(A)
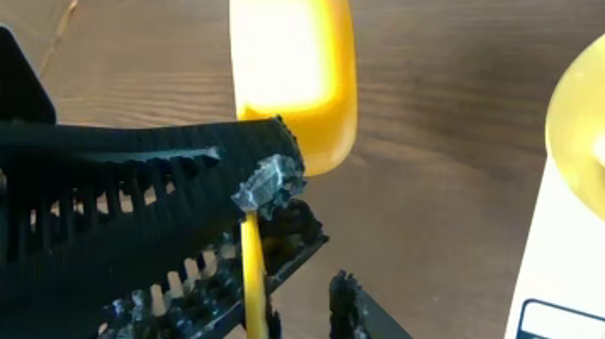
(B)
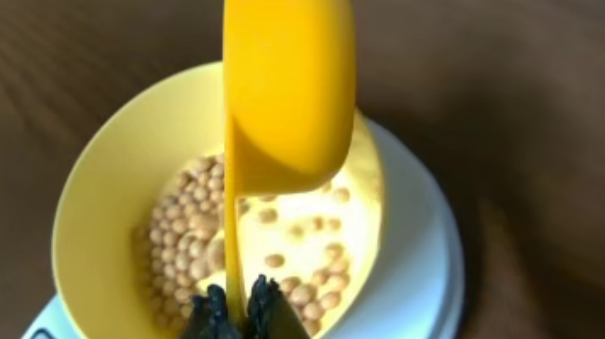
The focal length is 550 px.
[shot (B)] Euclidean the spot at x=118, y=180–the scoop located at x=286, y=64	12.7 centimetres
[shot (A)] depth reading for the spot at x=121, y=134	11.2 centimetres
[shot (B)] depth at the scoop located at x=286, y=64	11.6 centimetres
